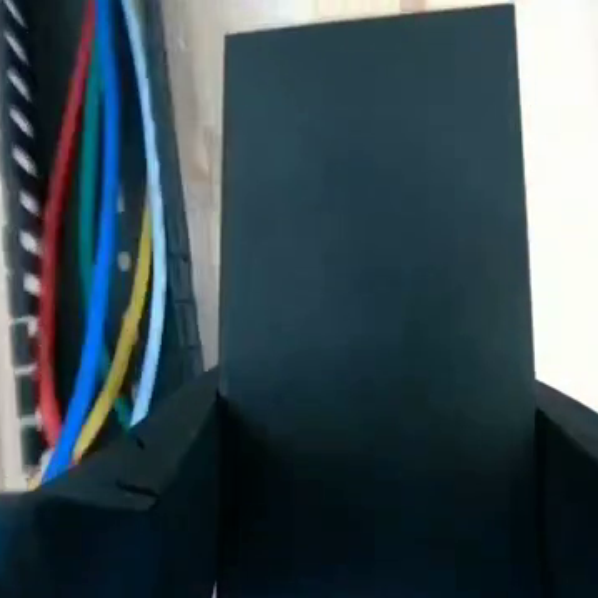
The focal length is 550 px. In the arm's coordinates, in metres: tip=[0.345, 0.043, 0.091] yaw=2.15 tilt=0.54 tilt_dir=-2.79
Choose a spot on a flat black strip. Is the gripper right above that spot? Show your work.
Flat black strip: pixel (368, 249)
Going straight down, the gripper lands at: (370, 389)
Gap right in the image ≈ -0.007 m
Gap up in the image ≈ 0.021 m
Image right, in the arm's axes = (cos(yaw), sin(yaw)) = (cos(2.15), sin(2.15)) = (-0.547, 0.837)
Image up, in the arm's axes = (-sin(yaw), cos(yaw)) = (-0.837, -0.547)
Move = gap right × image right + gap up × image up = -0.007 × (-0.547, 0.837) + 0.021 × (-0.837, -0.547) = (-0.014, -0.017) m
Goal = tip + move = (0.345, 0.043) + (-0.014, -0.017) = (0.331, 0.026) m
Distance to move = √((-0.014)² + (-0.017)²) = 0.022 m
Lined up (within 0.02 m)? 0.022 ≥ 0.02, so no
